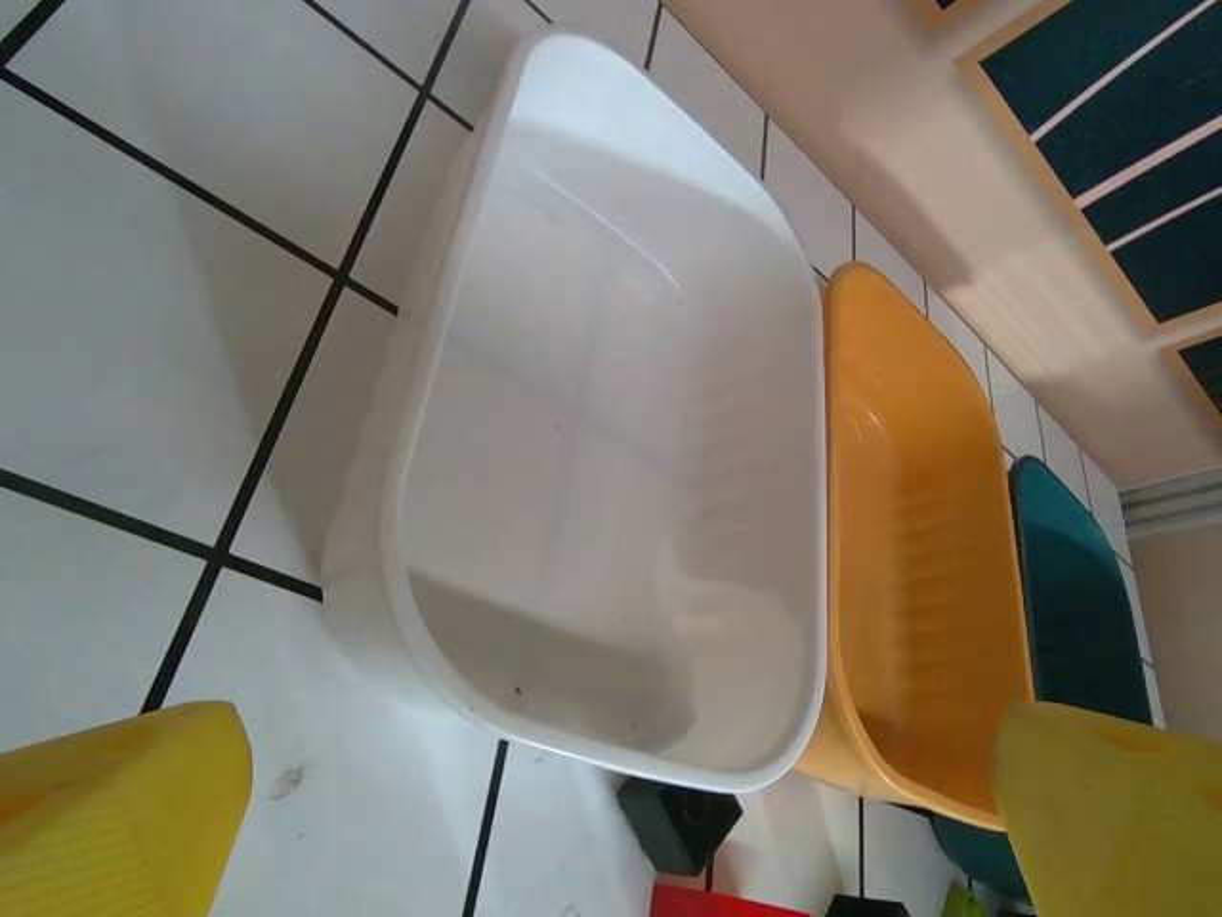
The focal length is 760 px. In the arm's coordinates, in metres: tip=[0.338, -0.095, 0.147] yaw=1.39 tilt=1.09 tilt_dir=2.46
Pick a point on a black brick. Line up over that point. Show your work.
Black brick: at (678, 826)
Where the gripper would land: (241, 770)
Gap right in the image ≈ 0.132 m
Gap up in the image ≈ -0.014 m
Image right, in the arm's axes = (cos(yaw), sin(yaw)) = (cos(1.39), sin(1.39)) = (0.180, 0.984)
Image up, in the arm's axes = (-sin(yaw), cos(yaw)) = (-0.984, 0.180)
Move = gap right × image right + gap up × image up = 0.132 × (0.180, 0.984) + (-0.014) × (-0.984, 0.180) = (0.038, 0.127) m
Goal = tip + move = (0.338, -0.095) + (0.038, 0.127) = (0.376, 0.032) m
Length of the move = √(0.038² + 0.127²) = 0.133 m
Lined up to begin with (within 0.02 m)? 0.133 ≥ 0.02, so no
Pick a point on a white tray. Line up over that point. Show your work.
White tray: at (382, 535)
Where the gripper would land: (241, 770)
Gap right in the image ≈ -0.001 m
Gap up in the image ≈ 0.045 m
Image right, in the arm's axes = (cos(yaw), sin(yaw)) = (cos(1.39), sin(1.39)) = (0.180, 0.984)
Image up, in the arm's axes = (-sin(yaw), cos(yaw)) = (-0.984, 0.180)
Move = gap right × image right + gap up × image up = -0.001 × (0.180, 0.984) + 0.045 × (-0.984, 0.180) = (-0.044, 0.007) m
Goal = tip + move = (0.338, -0.095) + (-0.044, 0.007) = (0.294, -0.088) m
Length of the move = √((-0.044)² + 0.007²) = 0.045 m
Lined up to begin with (within 0.02 m)? 0.045 ≥ 0.02, so no
